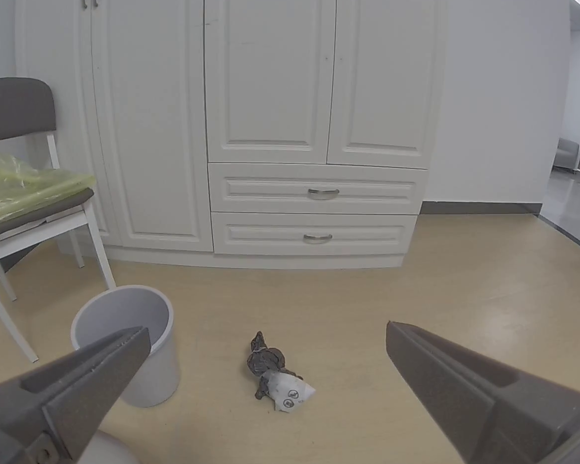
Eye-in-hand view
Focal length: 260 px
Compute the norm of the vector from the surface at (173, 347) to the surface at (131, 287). About 0.176 m, straight-line.
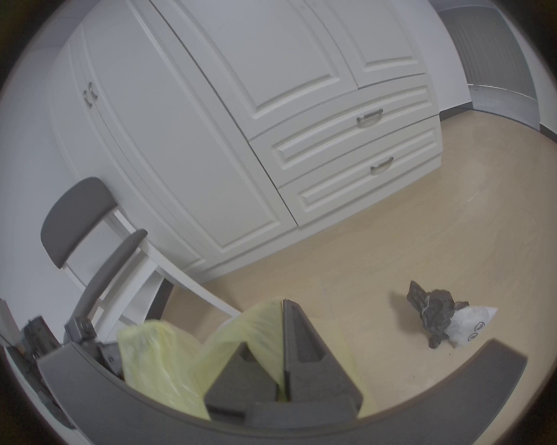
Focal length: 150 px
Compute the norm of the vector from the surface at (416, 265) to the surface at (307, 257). About 0.369 m, straight-line.
